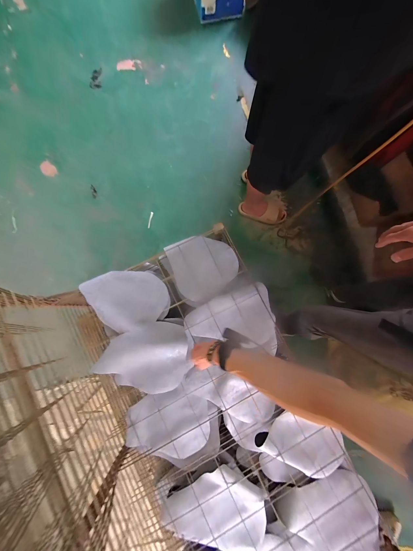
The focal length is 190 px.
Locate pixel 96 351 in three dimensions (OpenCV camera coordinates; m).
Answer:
(-0.412, 0.285, 0.727)

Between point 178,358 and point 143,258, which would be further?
point 143,258

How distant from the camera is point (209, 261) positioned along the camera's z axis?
73.4 cm

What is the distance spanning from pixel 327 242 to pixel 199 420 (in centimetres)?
123.0

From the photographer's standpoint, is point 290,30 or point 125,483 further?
point 125,483

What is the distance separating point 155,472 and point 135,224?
1.25 meters

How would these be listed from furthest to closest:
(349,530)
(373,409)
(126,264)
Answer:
(126,264), (349,530), (373,409)

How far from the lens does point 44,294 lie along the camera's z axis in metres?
1.20

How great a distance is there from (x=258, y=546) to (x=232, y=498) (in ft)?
0.50

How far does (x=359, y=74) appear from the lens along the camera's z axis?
1.916ft

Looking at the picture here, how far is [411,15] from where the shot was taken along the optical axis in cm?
44.2

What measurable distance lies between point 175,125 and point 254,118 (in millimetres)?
897

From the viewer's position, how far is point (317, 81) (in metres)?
0.59

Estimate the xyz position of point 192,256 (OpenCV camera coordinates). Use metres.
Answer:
(-0.051, -0.074, 0.730)

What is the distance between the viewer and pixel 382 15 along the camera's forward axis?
1.402 ft

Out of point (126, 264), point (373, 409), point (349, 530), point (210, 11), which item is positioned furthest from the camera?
point (210, 11)

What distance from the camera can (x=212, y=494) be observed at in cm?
62.8

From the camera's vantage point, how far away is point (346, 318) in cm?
57.0

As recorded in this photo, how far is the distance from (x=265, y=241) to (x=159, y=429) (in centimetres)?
109.1

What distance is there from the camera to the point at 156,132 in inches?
58.41

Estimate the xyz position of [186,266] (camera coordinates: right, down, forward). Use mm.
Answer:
(-74, -36, 731)

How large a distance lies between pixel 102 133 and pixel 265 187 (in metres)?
1.31
